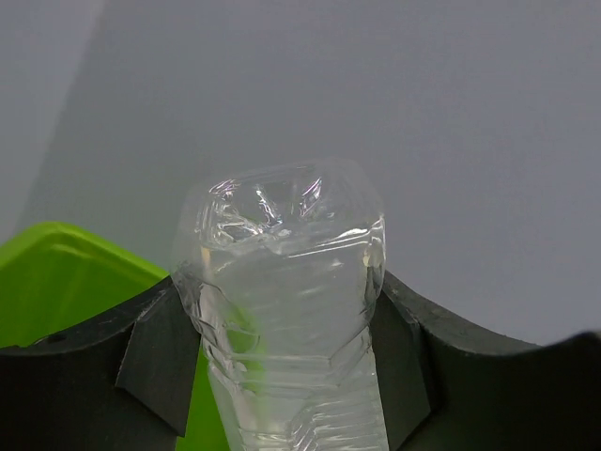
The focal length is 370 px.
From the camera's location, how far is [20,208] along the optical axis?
0.516 metres

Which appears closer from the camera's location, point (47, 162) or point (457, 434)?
point (457, 434)

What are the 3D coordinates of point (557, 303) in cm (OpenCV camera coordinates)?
(35.3, 10.0, 50.5)

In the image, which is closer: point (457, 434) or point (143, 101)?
point (457, 434)

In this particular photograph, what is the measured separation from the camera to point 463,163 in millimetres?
454

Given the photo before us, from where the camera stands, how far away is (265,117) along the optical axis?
1.500ft

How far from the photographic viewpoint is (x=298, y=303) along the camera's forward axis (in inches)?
6.39

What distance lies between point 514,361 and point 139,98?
507mm

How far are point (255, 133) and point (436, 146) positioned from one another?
22.5 centimetres

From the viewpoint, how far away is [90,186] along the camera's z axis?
502 mm

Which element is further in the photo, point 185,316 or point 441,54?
point 441,54

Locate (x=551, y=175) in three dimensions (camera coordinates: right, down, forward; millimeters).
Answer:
(306, -68, 448)

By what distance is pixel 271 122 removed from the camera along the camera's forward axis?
0.459 metres

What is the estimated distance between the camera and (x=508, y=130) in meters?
0.436

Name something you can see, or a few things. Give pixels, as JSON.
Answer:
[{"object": "bottle", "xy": [286, 283]}, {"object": "bin", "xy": [56, 283]}]

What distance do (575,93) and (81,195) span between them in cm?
63.6

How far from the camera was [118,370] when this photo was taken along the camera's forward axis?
7.5 centimetres

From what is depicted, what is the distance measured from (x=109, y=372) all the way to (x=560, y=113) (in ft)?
1.689
